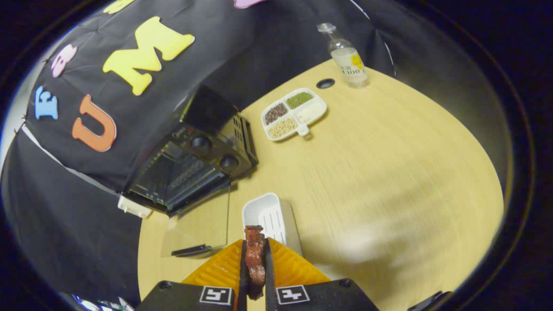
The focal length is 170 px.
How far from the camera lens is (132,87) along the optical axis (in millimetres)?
473

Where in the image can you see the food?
(255, 256)

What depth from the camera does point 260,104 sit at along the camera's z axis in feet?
1.916

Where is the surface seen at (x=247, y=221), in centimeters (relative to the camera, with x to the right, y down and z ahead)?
(-4.5, 12.0, 25.1)

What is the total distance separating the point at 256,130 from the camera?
0.486m

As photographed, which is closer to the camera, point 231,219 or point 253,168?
point 231,219

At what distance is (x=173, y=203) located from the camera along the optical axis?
41.4cm

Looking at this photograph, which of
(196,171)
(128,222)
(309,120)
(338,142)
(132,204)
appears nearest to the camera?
(338,142)

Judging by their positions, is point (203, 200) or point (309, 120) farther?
point (203, 200)

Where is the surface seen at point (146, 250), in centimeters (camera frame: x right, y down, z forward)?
(-51.4, 42.8, 43.3)

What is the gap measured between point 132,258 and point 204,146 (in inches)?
34.89

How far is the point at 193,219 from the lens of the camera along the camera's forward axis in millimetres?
394

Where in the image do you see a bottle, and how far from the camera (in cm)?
[348,58], 29.5 cm

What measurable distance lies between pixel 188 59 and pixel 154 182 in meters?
0.530

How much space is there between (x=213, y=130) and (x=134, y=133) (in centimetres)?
61.8

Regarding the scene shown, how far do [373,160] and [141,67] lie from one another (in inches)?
32.76

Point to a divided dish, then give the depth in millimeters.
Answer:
(293, 113), 403 millimeters

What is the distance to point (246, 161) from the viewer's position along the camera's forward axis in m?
0.351

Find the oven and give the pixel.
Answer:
[187, 159]

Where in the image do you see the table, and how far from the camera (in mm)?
[391,191], 202 mm

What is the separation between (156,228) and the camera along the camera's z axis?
487 mm

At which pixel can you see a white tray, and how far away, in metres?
(267,215), 0.269 metres

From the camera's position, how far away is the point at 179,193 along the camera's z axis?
40.6 centimetres
